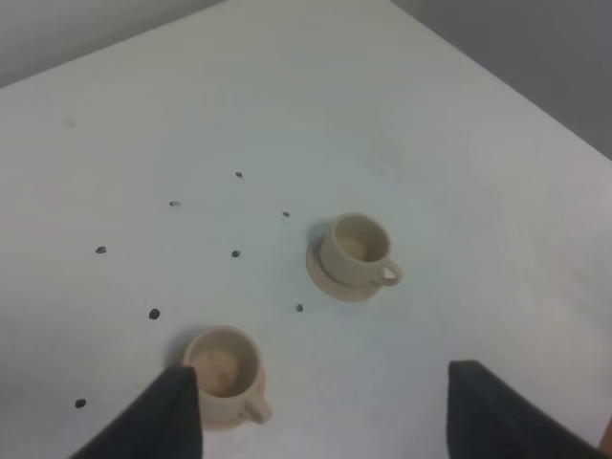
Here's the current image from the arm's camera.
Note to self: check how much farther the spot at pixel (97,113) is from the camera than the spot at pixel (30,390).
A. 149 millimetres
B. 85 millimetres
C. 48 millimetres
A
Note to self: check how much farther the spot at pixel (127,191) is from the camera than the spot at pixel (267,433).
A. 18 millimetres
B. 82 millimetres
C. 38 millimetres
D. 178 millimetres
B
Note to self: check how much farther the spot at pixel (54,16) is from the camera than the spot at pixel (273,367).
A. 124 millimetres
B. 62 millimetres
A
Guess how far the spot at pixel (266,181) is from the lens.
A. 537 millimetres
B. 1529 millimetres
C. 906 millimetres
A
